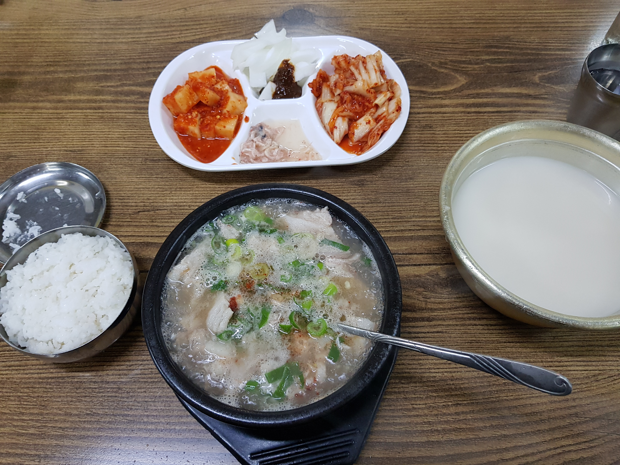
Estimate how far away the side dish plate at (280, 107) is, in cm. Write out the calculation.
Opposite edges: (148, 110), (409, 95)
Physical span ≈ 26.2 cm
Span in pixels = √((409 − 148)² + (110 − 95)²) = 261 px
Focal length ≈ 470 px
Distance from the camera = focal length × physical span ÷ span in pixels = 470 × 26.2 ÷ 261 = 47.2 cm
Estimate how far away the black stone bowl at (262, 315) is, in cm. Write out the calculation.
Opposite edges: (141, 304), (401, 304)
Physical span ≈ 18.6 cm
Span in pixels = 401 − 141 = 260 px
Distance from the camera = focal length × physical span ÷ span in pixels = 470 × 18.6 ÷ 260 = 33.6 cm
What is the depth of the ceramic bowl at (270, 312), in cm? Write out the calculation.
Opposite edges: (141, 309), (401, 309)
Physical span ≈ 18.6 cm
Span in pixels = 401 − 141 = 260 px
Distance from the camera = focal length × physical span ÷ span in pixels = 470 × 18.6 ÷ 260 = 33.6 cm
